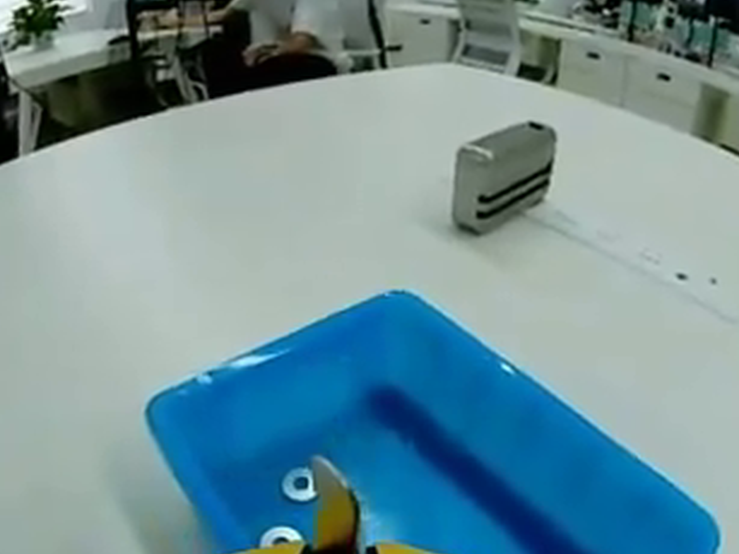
> Need to know the nearer one: the container at pixel (521, 504) or the spot at pixel (186, 73).
That's the container at pixel (521, 504).
> Less than 16cm between the lens and the spot at pixel (316, 444)? Answer yes or no.
No.
> I'd like the distance from the camera to the spot at pixel (660, 490).
Roughly 13.6cm.
> What is the depth value of the spot at pixel (607, 299)?
Around 31.5cm.
> the depth at the spot at pixel (629, 10)?
About 404.4cm from the camera.
> please estimate depth for the spot at pixel (393, 507)
The camera is 18.5cm from the spot at pixel (393, 507).
